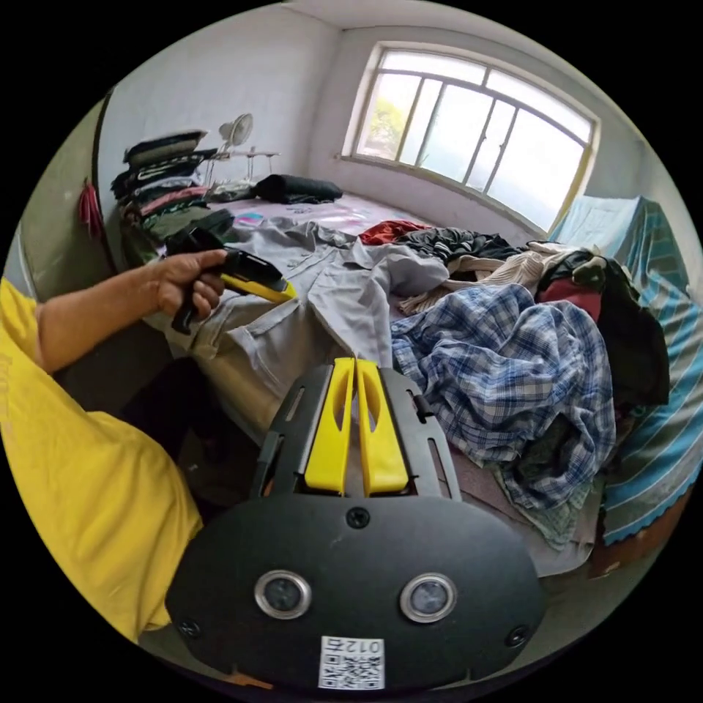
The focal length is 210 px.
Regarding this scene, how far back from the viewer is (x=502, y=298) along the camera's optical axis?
297 millimetres

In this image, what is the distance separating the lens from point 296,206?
1005 mm

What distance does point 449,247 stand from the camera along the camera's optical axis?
2.265ft

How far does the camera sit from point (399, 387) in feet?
0.31

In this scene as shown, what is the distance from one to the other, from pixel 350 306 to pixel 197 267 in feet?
0.94

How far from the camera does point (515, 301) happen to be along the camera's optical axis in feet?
0.97

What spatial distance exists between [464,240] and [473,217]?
125.5 centimetres

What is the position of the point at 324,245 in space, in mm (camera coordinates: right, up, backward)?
(-95, 368, -618)

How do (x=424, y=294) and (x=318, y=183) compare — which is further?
(x=318, y=183)

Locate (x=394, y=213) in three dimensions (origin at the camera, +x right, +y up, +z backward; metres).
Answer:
(0.344, 1.189, -1.444)

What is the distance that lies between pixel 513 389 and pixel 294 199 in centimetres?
139.9

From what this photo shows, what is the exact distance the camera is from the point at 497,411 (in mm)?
215

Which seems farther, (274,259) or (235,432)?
(235,432)

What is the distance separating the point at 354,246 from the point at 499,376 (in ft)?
1.75

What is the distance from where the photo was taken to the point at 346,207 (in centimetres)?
119.7

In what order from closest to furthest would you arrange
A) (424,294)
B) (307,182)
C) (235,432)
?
(424,294) → (235,432) → (307,182)

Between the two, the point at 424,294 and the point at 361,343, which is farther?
the point at 424,294

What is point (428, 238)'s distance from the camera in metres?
0.71

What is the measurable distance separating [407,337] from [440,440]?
34.2 cm

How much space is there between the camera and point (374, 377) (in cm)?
10.3

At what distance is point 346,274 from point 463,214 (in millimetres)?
1807

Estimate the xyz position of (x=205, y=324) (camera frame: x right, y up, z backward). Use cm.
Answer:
(-25.4, 5.8, -30.0)

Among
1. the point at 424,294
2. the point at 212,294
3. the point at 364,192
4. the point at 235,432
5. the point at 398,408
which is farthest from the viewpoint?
the point at 364,192
